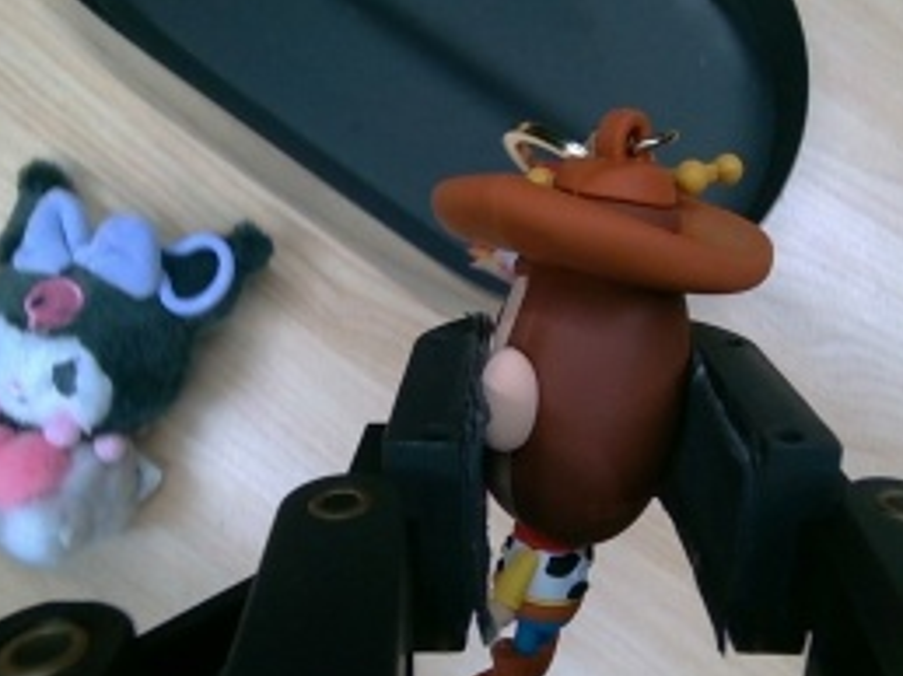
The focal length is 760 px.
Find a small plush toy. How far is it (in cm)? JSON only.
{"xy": [92, 309], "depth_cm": 23.4}
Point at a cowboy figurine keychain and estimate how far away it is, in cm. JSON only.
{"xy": [596, 229], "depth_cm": 7.3}
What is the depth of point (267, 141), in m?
0.281
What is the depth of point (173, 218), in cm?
28.1
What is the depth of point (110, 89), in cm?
28.0
